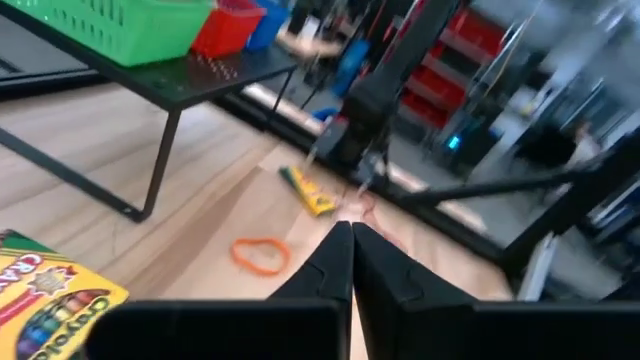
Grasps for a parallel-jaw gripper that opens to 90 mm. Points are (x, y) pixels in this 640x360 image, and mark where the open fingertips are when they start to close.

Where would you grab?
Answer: [[289, 200], [326, 192]]

